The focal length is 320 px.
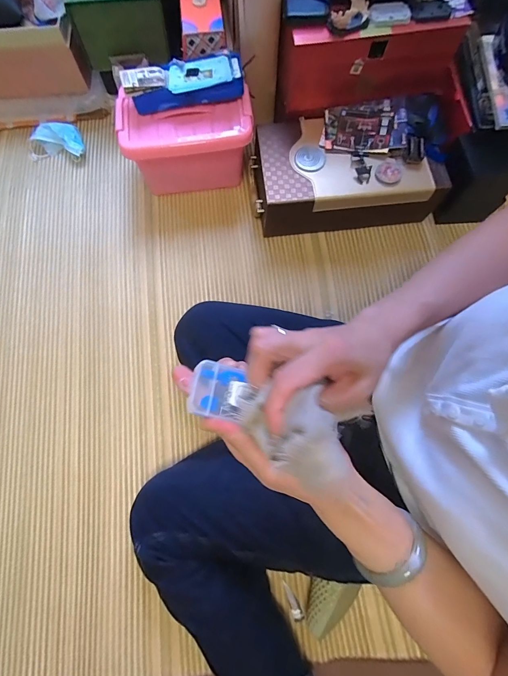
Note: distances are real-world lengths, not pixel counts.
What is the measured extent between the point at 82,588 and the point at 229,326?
1.722ft

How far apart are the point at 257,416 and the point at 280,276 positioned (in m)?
0.482

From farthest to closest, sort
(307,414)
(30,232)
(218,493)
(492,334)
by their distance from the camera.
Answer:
(30,232) > (218,493) > (492,334) > (307,414)

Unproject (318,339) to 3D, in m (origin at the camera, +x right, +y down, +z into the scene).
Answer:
(0.049, -0.001, 0.254)

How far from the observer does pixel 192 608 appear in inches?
19.08

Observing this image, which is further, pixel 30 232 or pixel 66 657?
pixel 30 232

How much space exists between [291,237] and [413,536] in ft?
1.858

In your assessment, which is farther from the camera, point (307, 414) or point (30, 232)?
point (30, 232)

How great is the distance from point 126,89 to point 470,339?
0.670 metres

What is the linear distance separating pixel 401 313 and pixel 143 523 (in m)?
0.463

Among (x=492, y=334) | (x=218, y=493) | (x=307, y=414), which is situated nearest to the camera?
(x=307, y=414)

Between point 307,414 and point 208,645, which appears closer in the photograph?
point 307,414

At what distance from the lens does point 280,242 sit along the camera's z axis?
2.285ft

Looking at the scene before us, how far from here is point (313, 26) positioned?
20.50 inches

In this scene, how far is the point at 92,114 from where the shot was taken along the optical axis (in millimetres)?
764

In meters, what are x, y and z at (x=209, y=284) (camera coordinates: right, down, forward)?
(-0.097, -0.120, 0.680)

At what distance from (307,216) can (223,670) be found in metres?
0.772

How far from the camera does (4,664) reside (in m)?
0.521

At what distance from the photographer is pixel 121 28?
2.027 feet

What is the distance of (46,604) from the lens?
0.551 m

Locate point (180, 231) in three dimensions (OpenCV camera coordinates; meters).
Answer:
(-0.166, -0.242, 0.697)

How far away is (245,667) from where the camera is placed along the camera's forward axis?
1.652 feet

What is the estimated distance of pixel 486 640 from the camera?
11.19 inches
